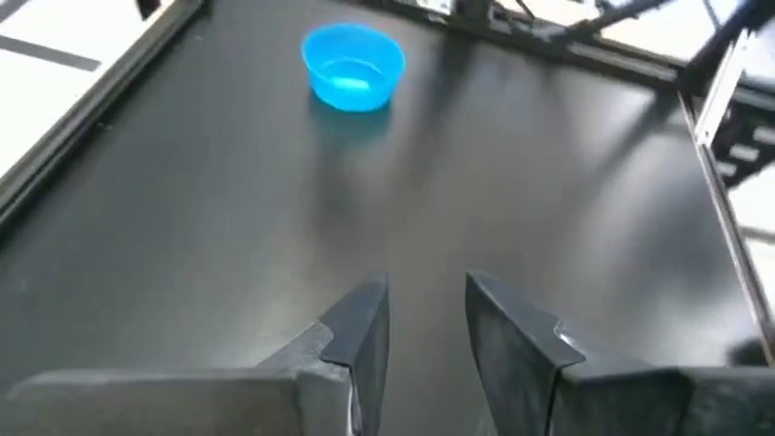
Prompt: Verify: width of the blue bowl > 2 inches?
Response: yes

